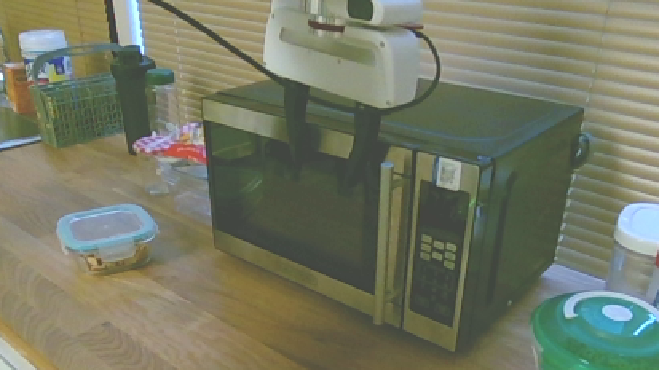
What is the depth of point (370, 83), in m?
0.628
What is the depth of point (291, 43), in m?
0.692
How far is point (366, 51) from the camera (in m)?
0.624
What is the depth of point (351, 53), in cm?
63.8
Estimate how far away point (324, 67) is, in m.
0.667
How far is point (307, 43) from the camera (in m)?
0.678
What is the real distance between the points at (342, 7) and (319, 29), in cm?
4.2
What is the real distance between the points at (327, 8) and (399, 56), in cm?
8.5
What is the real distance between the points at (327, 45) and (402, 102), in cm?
10.5
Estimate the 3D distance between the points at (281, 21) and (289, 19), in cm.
1.4
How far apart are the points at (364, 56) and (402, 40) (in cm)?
4.6
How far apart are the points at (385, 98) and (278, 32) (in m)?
0.165
